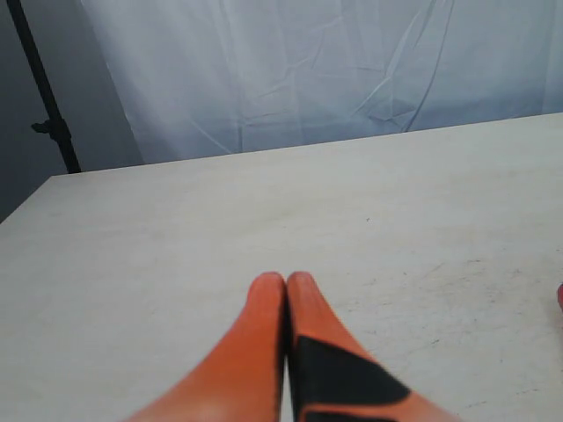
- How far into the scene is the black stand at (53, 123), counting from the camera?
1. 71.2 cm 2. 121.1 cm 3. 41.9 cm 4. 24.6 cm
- 1
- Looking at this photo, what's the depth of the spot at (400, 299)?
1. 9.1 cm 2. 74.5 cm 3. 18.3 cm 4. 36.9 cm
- 4
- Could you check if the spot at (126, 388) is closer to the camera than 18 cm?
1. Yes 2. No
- 2
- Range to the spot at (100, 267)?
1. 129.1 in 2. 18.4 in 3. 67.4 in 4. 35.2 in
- 2
